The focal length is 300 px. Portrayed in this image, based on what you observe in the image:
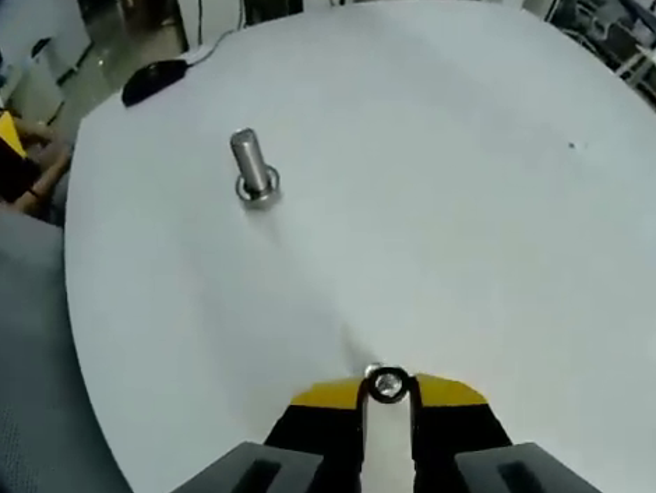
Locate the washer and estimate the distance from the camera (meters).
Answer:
(388, 386), 0.118 meters

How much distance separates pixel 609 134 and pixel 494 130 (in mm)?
256

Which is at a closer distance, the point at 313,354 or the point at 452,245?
the point at 313,354

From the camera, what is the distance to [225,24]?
145.0 cm

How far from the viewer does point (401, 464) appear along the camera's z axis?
148 mm

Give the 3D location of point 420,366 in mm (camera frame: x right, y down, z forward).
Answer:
(59, 79, 176)

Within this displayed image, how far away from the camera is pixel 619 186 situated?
233 mm

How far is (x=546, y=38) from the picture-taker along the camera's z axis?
43.1 centimetres

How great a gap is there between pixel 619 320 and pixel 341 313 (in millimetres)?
260

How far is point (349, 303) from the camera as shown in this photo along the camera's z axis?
19.8cm

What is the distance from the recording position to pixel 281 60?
340 millimetres

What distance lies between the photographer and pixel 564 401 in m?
0.15

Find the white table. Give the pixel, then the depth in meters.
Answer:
[497,192], 0.232 meters

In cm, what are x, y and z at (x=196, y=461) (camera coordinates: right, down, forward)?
(-10.1, 14.9, 15.3)

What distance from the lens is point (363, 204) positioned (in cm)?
23.1

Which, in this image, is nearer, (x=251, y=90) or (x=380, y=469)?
(x=380, y=469)

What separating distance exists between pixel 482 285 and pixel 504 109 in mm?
239

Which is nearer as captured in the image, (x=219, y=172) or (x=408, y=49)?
(x=219, y=172)

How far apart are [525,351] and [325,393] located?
0.17 meters

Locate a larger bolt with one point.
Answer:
(250, 168)
